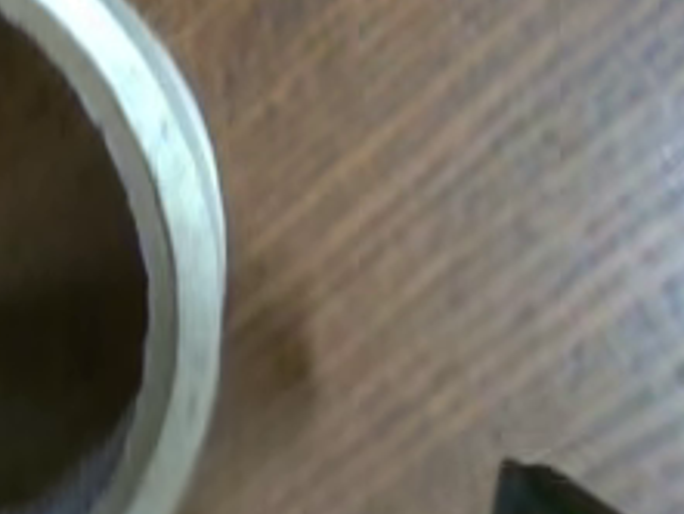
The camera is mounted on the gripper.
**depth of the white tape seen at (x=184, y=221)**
around 3.7 in

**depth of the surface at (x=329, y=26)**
around 4.5 in

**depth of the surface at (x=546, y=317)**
around 5.0 in

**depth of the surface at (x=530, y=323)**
around 5.0 in

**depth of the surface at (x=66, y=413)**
around 4.8 in

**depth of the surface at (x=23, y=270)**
around 4.6 in

